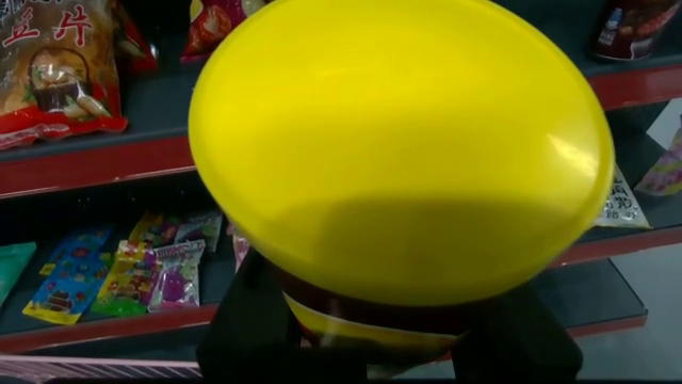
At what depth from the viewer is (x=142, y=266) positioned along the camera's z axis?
72.5 centimetres

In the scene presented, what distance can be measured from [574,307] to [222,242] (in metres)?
1.04

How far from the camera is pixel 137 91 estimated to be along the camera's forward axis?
0.45m

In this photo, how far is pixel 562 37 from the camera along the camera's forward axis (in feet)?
1.46

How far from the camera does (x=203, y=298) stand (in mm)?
684

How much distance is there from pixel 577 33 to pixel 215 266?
732mm

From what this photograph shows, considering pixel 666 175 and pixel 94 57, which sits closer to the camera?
pixel 94 57

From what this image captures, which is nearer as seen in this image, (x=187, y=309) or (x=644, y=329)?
(x=187, y=309)

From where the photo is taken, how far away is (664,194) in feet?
2.58

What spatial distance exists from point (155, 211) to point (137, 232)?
6.5cm

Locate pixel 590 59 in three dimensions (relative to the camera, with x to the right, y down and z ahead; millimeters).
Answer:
(290, -162, 404)

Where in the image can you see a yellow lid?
[400,139]

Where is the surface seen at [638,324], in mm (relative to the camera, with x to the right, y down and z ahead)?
(891, 385, 1042)

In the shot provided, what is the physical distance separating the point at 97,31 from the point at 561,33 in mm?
584

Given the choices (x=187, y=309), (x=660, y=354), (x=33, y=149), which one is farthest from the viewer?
(x=660, y=354)

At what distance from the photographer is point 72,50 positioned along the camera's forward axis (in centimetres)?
38.8

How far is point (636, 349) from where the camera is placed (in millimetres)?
1075

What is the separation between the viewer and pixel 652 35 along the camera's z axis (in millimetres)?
370
